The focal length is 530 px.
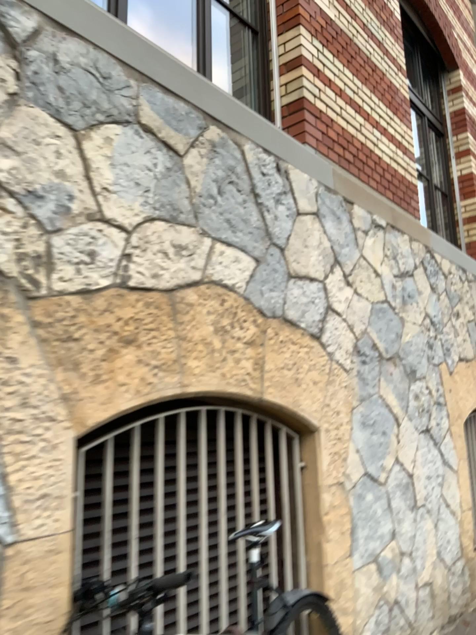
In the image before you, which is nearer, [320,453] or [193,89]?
[193,89]

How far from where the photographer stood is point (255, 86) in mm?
3475

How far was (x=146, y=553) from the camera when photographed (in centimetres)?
201

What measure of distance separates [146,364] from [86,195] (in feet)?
1.94

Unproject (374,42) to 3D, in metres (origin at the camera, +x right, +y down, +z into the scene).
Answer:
(1.08, -2.11, 4.17)

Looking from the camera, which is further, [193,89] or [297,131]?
[297,131]

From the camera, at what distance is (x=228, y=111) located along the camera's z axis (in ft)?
7.92

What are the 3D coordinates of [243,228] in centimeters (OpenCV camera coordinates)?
(3, -36, 234)

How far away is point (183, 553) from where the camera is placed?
2.01m

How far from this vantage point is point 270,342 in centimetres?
234

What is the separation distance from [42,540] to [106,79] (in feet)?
4.89

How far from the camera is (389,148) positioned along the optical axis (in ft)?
13.4

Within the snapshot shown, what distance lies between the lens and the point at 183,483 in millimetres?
2010

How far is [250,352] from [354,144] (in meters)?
2.04

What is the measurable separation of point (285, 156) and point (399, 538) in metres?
2.21

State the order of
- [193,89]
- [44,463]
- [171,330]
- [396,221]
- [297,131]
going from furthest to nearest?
[396,221], [297,131], [193,89], [171,330], [44,463]

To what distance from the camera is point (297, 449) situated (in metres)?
2.46

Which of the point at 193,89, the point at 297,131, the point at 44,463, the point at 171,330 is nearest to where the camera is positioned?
the point at 44,463

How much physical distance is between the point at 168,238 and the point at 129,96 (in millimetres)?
526

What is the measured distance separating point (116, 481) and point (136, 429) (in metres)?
0.21

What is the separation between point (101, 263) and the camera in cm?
173

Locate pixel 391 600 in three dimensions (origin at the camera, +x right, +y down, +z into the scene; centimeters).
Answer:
(84, 157, 288)

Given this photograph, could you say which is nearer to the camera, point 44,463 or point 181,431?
point 44,463
